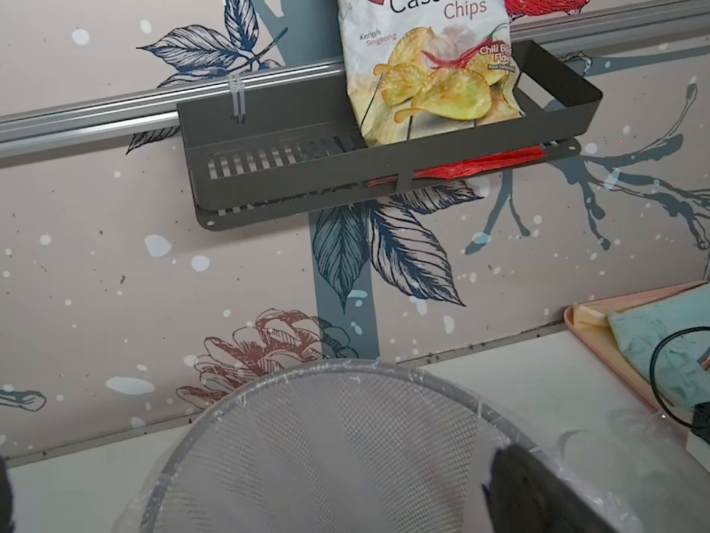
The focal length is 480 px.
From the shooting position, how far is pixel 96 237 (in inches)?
21.30

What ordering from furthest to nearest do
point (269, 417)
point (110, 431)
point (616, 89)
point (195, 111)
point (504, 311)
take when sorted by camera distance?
point (504, 311)
point (616, 89)
point (110, 431)
point (195, 111)
point (269, 417)

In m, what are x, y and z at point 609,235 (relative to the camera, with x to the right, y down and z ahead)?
(0.369, -0.052, 0.842)

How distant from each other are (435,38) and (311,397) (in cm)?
34.0

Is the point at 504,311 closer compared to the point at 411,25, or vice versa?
the point at 411,25

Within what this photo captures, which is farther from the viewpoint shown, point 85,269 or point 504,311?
point 504,311

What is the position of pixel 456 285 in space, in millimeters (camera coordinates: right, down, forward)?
(140, 21, 785)

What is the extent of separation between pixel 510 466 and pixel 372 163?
362 mm

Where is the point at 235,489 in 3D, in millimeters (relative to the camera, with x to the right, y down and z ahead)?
(-87, 145, 350)

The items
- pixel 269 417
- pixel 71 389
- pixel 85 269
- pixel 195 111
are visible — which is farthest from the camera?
pixel 71 389

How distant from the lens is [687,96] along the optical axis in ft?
2.502

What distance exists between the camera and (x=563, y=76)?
54.5 centimetres

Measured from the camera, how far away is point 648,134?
2.543ft

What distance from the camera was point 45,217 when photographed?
0.504 m

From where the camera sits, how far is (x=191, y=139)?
0.488 metres

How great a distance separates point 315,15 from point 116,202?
0.313 m

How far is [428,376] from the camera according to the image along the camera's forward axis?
360 millimetres

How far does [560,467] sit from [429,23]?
14.49 inches

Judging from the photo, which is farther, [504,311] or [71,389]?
[504,311]

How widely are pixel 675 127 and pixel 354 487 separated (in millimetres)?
676

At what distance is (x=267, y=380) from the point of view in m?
0.352

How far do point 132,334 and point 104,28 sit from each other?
36.9cm

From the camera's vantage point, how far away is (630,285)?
2.972ft
